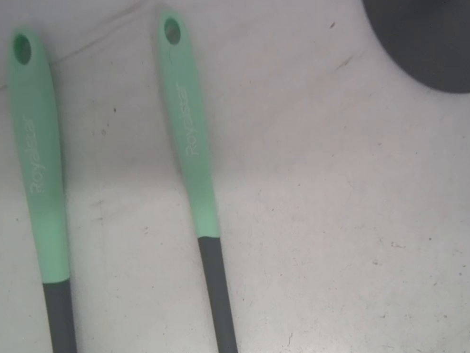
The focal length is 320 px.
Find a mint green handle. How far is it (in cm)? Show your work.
Pixel: (32, 96)
Opposite edges: (19, 158), (60, 152)
Apparent span = √((60 − 19)² + (158 − 152)²) = 41 px
Real span ≈ 2.0 cm
Depth = focal length × real span / apparent span = 320 × 2.0 / 41 = 15.6 cm
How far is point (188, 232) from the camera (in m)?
0.179
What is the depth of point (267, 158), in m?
0.184
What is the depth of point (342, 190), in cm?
19.6
